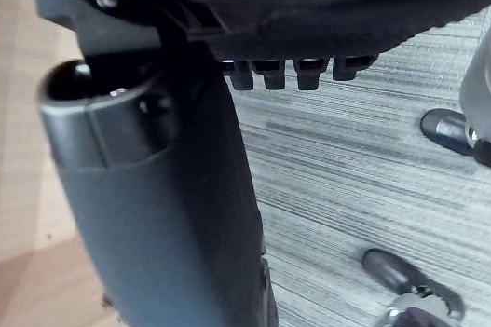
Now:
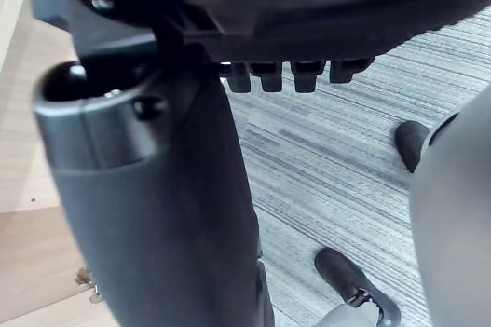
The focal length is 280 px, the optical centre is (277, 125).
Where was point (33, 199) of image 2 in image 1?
[48, 236]
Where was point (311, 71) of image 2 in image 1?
on the gripper
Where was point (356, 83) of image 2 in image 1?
hidden
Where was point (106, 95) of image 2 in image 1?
on the gripper
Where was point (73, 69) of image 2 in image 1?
on the gripper
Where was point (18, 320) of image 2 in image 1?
out of view
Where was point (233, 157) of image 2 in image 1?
on the gripper
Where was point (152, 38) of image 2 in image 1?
on the gripper
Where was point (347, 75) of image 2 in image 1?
on the gripper
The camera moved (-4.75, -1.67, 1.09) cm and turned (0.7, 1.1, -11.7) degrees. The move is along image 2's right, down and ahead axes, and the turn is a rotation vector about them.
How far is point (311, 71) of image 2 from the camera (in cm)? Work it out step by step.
Match in image 1: it moves with the camera, so can't triangulate
Estimated depth ≈ 11.3 cm
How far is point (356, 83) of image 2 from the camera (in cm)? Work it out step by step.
Match in image 1: hidden, so can't triangulate
Estimated depth ≈ 62.1 cm
